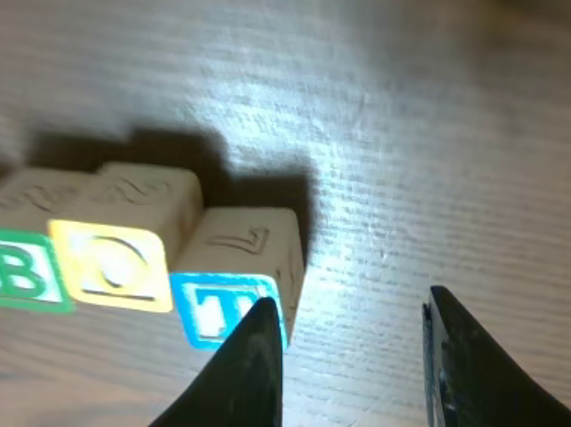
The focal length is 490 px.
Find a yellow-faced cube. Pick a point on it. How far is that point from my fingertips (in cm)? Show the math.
Where the fingertips would meet: pixel (338, 333), depth ≈ 9.5 cm
Yellow-faced cube: pixel (124, 225), depth ≈ 12.7 cm
Forward = object depth − fingertip depth = 12.7 − 9.5 = 3.2 cm
Right of the fingertips ≈ -5.6 cm
Down from the fingertips ≈ -1.6 cm
Total distance = √(forward² + right² + down²) = √(3.2² + (-5.6)² + (-1.6)²) = 6.6 cm
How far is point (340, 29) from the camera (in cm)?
12.6
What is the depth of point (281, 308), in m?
0.134
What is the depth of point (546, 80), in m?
0.127
